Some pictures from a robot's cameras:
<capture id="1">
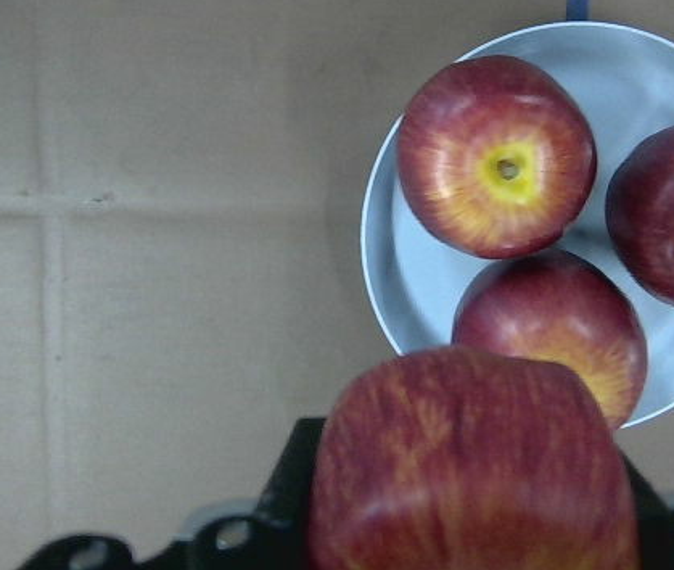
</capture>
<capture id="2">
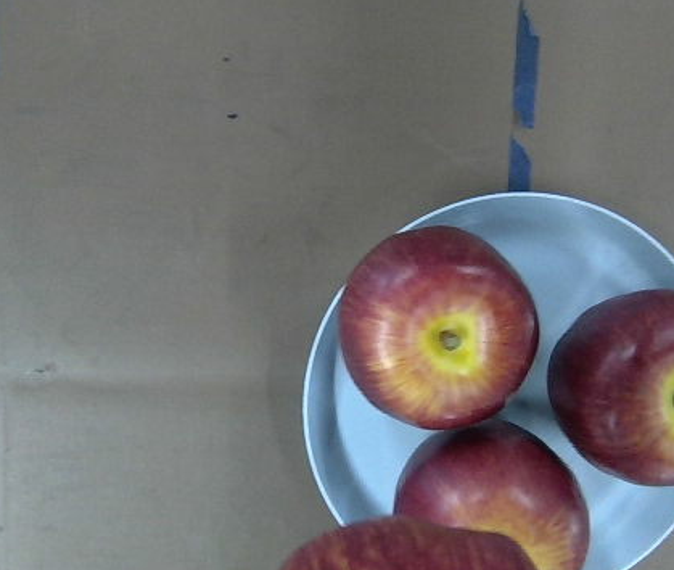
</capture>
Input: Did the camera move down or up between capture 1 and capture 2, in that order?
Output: up
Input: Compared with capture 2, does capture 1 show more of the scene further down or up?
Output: down
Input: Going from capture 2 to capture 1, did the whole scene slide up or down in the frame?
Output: up
